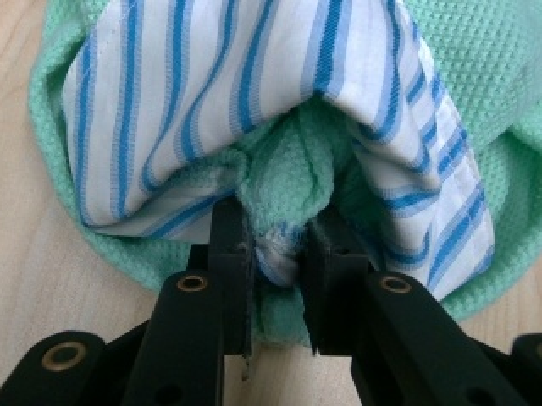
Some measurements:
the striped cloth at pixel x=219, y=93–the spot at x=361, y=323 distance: 0.05 metres
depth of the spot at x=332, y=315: 0.08 metres
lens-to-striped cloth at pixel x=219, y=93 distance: 0.07 metres
